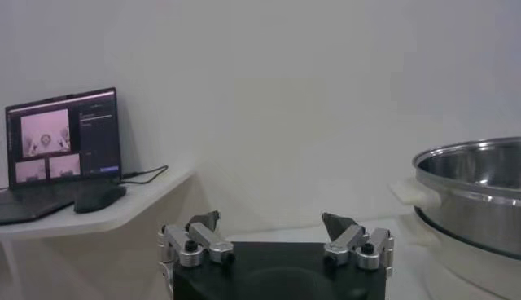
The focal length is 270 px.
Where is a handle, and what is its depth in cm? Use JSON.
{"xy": [415, 195], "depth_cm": 35.4}
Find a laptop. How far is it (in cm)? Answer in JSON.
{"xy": [63, 157], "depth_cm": 73.1}
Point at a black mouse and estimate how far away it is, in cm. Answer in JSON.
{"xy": [96, 198], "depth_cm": 47.9}
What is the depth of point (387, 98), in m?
0.670
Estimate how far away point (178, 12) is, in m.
0.706
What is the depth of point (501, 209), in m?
0.274
